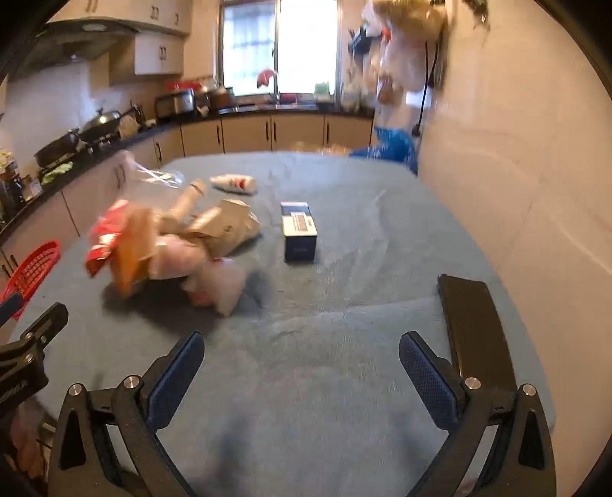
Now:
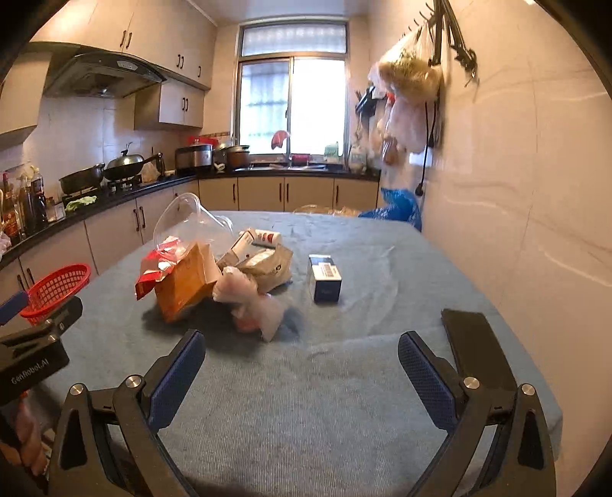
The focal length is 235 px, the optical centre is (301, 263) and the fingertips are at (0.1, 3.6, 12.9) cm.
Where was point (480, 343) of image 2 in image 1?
[481, 323]
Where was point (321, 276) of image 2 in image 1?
[292, 231]
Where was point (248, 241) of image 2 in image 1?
[194, 200]
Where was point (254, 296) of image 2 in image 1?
[204, 264]
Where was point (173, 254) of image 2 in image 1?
[118, 225]
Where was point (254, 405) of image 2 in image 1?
[205, 402]
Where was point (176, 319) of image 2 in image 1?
[129, 296]
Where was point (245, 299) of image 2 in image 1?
[191, 270]
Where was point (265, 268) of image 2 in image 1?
[211, 232]
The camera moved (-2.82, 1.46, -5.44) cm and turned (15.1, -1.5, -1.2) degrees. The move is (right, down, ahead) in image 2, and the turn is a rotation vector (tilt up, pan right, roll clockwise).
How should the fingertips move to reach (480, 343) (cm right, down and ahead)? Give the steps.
In image 1: (481, 323)
Lens distortion: too large to triangulate
Estimated depth ≈ 20.7 cm
Right of the camera ≈ 21.5 cm
Down from the camera ≈ 9.6 cm
From the fingertips = (right, down, depth) − fingertips = (21.5, 9.6, 20.7) − (0.1, 3.6, 12.9) = (21.4, 6.0, 7.8) cm
Is that point where the fingertips would close? no
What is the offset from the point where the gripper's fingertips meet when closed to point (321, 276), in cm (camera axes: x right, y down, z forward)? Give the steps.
In image 1: (292, 231)
Lens distortion: small
Corrected for the turn = (292, 231) rotated by (-15.1, 1.5, 1.2) degrees = (298, 293)
Disparity in x = 298 − 321 = -23 px
Pixels from centre = 298 − 301 = -3 px
Depth = (focal length × move right − pixels from centre × move ahead) ÷ disparity = (235 × (-2.82) − (-3) × (-5.44)) ÷ (-23) = (-662.7 − 16.32) ÷ (-23) = -679.02 ÷ (-23) = 29.5 cm
Right of the camera = (x − centre x) × depth ÷ focal length = (321 − 301) × 29.5 ÷ 235 = 2.5 cm
Down from the camera = (y − centre y) × depth ÷ focal length = (276 − 263) × 29.5 ÷ 235 = 1.6 cm
From the fingertips = (right, down, depth) − fingertips = (2.5, 1.6, 29.5) − (0.1, 3.6, 12.9) = (2.4, -2.0, 16.6) cm
Is that point where the fingertips would close? no
